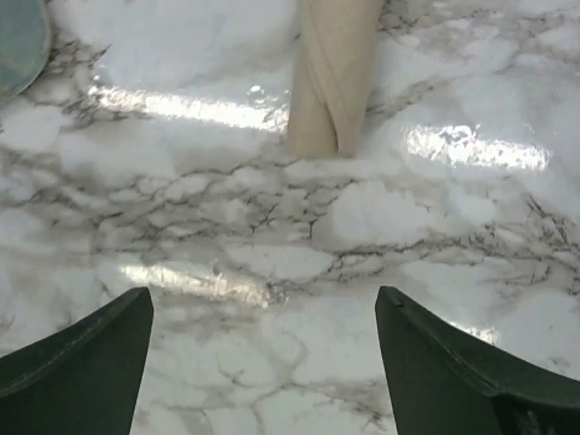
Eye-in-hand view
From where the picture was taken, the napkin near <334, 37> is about 27.4 cm away.
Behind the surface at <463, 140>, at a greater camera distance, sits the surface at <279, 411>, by 4.8 cm.
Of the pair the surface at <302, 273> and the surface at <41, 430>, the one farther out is the surface at <302, 273>.
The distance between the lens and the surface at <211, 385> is 36.5 cm.
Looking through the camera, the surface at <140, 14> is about 33.4 cm away.
